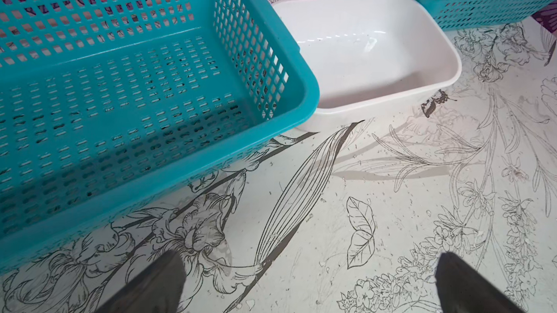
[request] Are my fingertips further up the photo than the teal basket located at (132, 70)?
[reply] No.
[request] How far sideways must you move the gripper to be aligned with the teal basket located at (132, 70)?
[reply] Left 21.5cm.
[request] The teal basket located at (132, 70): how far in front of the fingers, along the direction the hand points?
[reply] 24.2cm.
